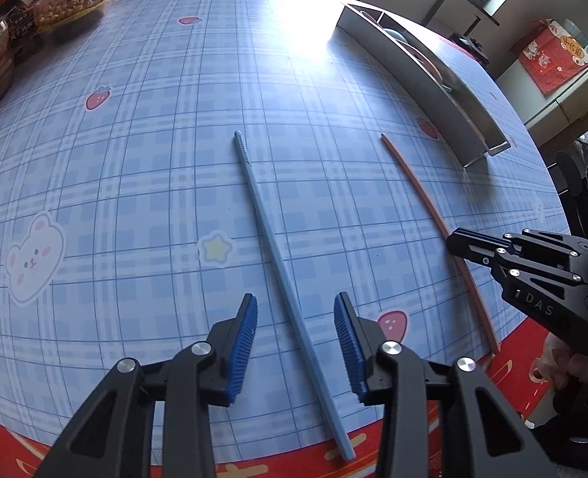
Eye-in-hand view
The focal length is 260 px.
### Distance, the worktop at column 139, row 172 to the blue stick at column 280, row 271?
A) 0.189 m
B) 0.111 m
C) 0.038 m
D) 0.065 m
B

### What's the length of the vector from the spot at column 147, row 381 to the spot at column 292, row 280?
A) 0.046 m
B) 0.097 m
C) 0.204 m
B

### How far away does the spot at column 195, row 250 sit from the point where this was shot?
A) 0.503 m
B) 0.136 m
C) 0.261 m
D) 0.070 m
B

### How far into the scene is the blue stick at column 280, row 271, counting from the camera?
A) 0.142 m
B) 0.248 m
A

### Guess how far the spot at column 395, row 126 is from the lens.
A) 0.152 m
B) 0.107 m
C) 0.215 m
C

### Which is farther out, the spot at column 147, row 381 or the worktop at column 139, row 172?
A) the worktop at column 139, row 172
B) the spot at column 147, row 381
A

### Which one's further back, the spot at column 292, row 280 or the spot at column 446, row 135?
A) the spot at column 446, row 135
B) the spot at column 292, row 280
A

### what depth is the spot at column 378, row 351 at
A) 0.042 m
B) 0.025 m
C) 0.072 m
C

